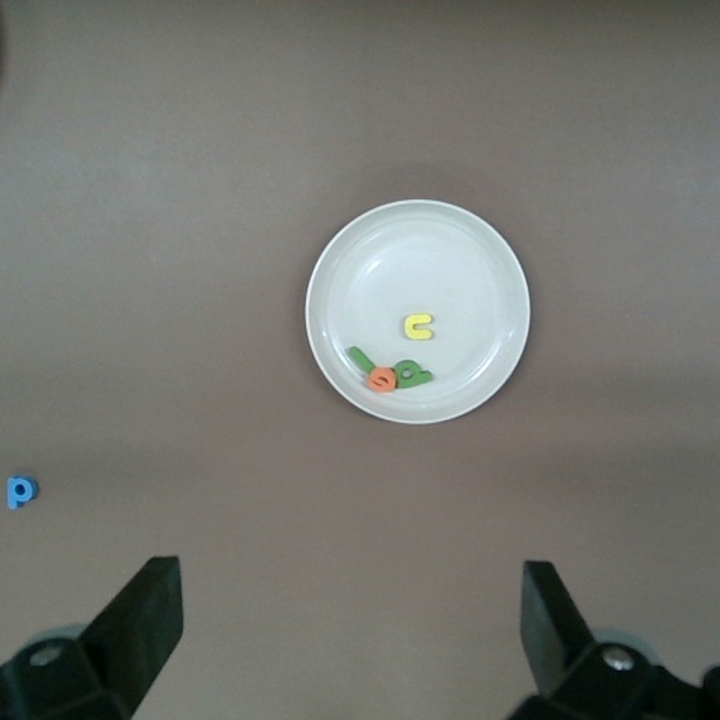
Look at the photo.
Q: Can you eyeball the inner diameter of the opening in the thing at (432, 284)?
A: approx. 19 cm
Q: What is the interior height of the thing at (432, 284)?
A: approx. 2 cm
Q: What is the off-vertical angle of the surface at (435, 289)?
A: approx. 89°
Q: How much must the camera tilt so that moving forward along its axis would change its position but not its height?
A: approx. 79°
